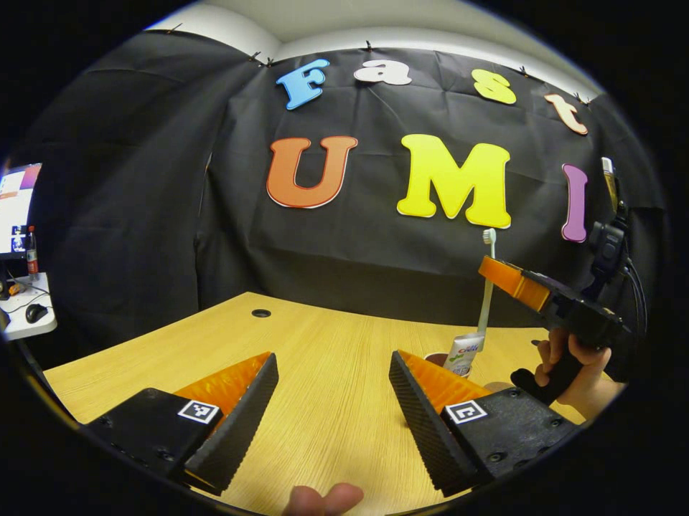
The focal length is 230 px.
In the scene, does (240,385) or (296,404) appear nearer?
(240,385)

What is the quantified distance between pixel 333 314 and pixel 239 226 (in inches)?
16.97

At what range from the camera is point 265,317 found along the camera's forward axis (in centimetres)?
51.3

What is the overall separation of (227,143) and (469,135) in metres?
0.803

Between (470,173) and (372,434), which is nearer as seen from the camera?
(372,434)

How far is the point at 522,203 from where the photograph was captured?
52.7 cm

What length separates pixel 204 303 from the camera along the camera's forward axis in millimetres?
720

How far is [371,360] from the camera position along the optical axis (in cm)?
38.9

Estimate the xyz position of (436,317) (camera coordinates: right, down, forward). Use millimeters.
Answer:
(266, 195, 607)

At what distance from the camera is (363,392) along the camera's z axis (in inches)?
11.47

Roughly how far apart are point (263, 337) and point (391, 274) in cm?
37.4

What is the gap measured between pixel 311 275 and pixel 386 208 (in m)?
0.302

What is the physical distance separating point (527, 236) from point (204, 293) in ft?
3.596

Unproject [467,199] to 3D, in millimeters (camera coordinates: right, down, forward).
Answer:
(348, -189, 564)

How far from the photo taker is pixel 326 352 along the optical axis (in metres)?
0.400

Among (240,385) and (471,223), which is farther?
(471,223)

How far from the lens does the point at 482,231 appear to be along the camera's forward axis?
55.9 centimetres

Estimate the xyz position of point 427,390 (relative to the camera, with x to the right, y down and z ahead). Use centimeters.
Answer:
(4.3, 7.5, 9.2)

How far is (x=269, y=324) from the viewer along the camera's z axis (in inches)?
18.91

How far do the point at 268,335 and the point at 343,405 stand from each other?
239mm

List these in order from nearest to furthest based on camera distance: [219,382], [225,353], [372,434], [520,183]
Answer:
1. [219,382]
2. [372,434]
3. [225,353]
4. [520,183]

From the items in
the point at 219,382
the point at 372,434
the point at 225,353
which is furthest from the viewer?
the point at 225,353

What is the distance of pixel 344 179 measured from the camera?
638mm
